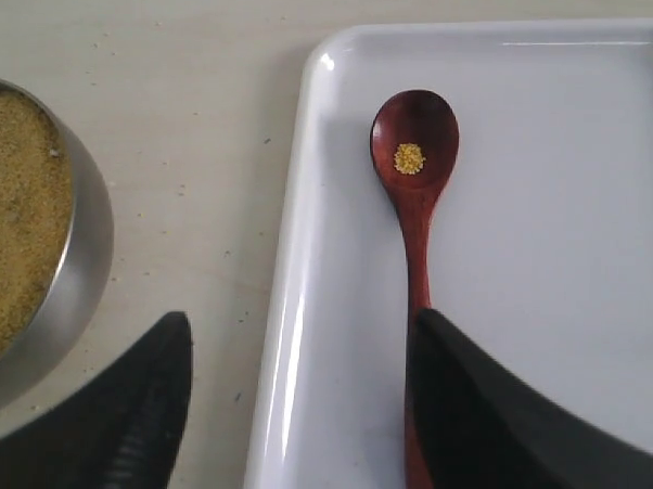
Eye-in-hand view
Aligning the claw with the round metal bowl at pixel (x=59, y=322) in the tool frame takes 89 mm left and 37 mm down.
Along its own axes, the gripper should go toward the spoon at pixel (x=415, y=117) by 57 mm right and 22 mm up.
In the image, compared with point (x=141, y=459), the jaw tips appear higher.
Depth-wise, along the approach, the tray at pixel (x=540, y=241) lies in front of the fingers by 119 mm.
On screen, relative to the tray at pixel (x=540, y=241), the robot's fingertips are lower.
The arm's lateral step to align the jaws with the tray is 108 mm right.
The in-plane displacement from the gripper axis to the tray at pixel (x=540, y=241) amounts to 108 mm right and 26 mm down.
